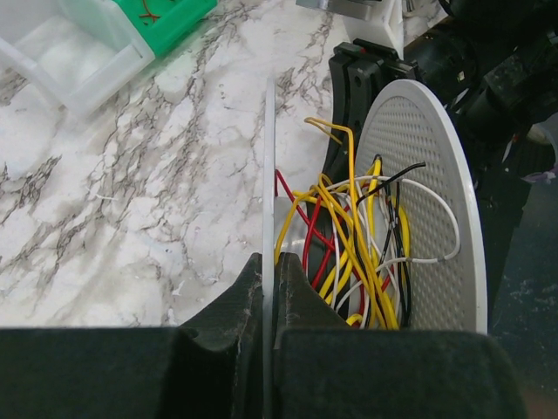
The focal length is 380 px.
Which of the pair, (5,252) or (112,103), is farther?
(112,103)

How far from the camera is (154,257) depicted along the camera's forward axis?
0.401 metres

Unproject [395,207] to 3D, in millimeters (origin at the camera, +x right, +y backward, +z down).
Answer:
(51, -163, -1)

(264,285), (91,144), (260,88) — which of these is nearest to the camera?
(264,285)

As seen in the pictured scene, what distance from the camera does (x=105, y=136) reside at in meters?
0.453

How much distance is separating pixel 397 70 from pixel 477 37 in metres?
0.078

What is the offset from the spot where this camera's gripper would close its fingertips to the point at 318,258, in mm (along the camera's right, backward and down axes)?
(19, -21, 2)

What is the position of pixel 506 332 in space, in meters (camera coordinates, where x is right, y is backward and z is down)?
(0.244, -0.389, 0.131)

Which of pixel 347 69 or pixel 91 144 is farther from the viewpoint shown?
pixel 91 144

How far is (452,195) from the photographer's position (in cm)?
12.7

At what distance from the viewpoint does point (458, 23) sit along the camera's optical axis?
270 mm

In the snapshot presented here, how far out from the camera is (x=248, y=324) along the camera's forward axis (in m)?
0.080

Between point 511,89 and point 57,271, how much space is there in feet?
1.607

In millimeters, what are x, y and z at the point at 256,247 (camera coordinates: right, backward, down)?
(-24, -412, 41)

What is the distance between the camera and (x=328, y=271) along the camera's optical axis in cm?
16.7

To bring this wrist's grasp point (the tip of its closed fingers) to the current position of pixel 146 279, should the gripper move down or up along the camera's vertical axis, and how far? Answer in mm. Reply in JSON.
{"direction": "down", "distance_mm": 52}

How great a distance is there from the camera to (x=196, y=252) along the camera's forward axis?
406 millimetres

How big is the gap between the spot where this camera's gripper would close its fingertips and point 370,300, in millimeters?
45

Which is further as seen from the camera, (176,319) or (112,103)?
(112,103)

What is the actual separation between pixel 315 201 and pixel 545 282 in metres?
0.375

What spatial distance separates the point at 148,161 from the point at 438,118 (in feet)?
1.221

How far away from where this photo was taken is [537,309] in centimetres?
40.0

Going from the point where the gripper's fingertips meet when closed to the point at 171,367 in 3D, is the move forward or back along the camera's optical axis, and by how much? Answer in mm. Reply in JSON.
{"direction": "back", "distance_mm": 117}

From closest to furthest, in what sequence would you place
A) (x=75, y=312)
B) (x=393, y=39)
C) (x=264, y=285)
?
1. (x=264, y=285)
2. (x=393, y=39)
3. (x=75, y=312)

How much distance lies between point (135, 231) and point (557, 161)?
53.0 cm

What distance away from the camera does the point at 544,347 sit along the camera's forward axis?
385 mm

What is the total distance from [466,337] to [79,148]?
48.7 centimetres
